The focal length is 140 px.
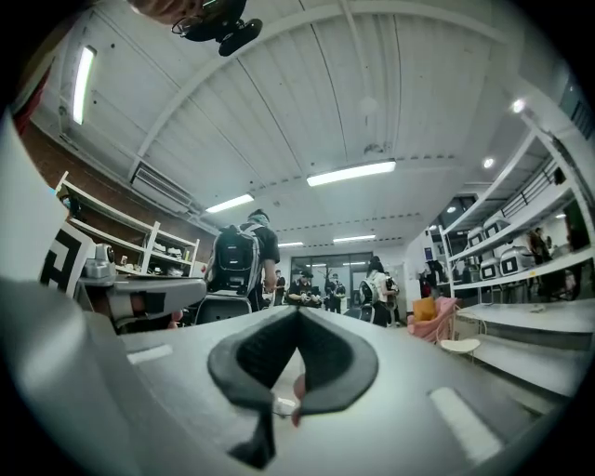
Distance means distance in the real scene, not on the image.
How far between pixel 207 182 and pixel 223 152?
880 mm

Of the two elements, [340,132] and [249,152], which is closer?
[340,132]

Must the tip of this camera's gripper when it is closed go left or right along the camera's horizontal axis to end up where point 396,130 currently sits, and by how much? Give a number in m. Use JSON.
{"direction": "right", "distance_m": 1.252}

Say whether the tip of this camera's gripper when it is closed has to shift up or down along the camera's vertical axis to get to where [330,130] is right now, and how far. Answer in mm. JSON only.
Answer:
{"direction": "up", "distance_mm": 1393}

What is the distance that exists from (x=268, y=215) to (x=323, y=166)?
6.448 feet

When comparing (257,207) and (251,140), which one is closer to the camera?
(251,140)

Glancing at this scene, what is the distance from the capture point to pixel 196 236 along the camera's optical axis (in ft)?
10.832

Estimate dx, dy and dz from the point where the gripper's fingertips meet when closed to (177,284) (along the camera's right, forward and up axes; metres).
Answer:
(-0.112, 0.001, 0.006)

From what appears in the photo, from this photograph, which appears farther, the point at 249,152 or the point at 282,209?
the point at 282,209

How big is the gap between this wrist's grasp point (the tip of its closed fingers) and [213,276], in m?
0.831

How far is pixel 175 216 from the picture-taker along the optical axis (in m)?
2.800

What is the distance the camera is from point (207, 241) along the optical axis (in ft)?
11.824

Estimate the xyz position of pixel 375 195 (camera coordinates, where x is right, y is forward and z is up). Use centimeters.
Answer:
(155.2, 259.1, 85.5)

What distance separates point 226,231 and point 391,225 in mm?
4313

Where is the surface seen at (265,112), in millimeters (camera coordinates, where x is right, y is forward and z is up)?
(-393, 1287, 1453)

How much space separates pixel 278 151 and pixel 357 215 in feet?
7.955

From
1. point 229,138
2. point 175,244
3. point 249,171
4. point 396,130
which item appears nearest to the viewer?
point 396,130

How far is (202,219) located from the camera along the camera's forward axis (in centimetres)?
331.4

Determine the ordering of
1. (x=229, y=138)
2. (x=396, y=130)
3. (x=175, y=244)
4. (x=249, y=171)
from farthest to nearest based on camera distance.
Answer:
1. (x=175, y=244)
2. (x=249, y=171)
3. (x=229, y=138)
4. (x=396, y=130)

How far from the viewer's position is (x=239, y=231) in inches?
30.52

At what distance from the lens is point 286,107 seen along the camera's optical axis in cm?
123.2

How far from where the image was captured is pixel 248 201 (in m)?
2.301

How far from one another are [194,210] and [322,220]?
326.1 centimetres

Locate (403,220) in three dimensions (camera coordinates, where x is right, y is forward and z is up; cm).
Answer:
(290.1, 337.2, 46.6)

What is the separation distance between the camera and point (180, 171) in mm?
1980

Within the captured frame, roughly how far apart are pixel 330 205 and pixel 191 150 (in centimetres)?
282.0

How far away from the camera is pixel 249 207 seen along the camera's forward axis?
3203mm
